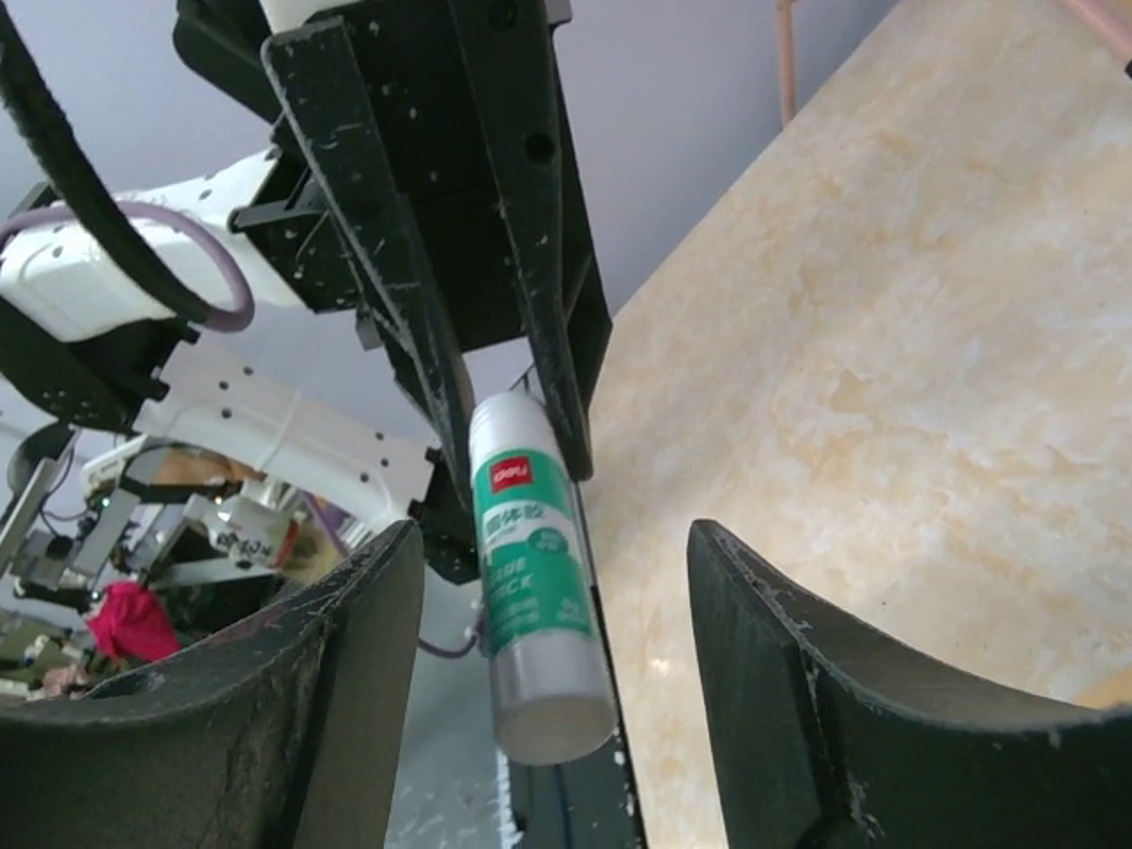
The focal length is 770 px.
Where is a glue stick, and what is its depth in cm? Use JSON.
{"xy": [552, 690], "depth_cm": 11.4}
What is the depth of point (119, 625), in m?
2.638
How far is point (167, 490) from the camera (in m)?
0.909
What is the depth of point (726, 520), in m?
0.522
